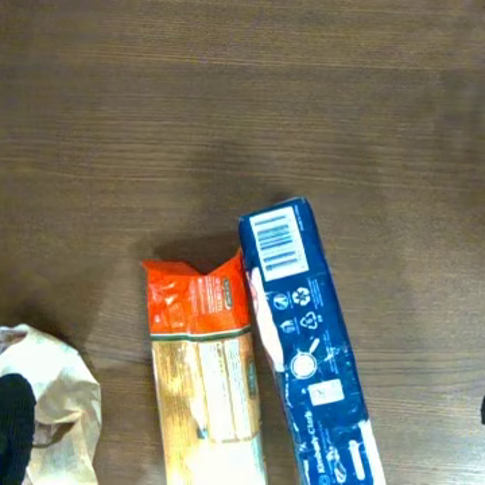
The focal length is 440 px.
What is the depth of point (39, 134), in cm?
39.6
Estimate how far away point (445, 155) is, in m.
0.372
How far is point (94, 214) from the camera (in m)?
0.388
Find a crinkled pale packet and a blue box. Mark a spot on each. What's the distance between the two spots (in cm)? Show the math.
Crinkled pale packet: at (10, 350), depth ≈ 33.1 cm
Blue box: at (301, 318), depth ≈ 29.5 cm
Gap in the image plane ≈ 22.2 cm
Depth gap = 33.1 - 29.5 = 3.6 cm
Distance = √(gap in the image plane² + depth gap²) = √(22.2² + 3.6²) = 22.5 cm
